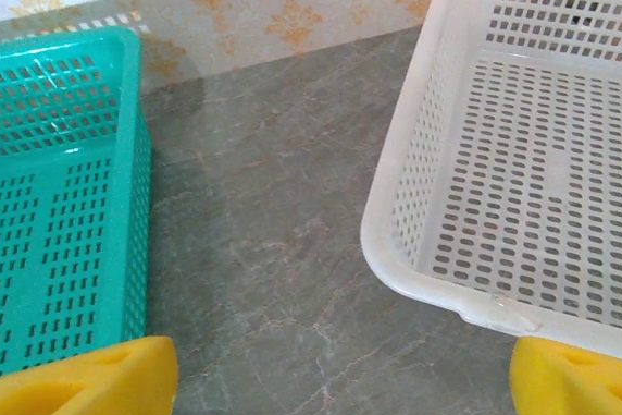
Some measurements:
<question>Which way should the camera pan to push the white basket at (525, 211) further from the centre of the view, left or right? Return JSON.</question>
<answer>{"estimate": "left"}</answer>
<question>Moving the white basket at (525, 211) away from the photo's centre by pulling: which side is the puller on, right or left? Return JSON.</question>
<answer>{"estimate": "right"}</answer>
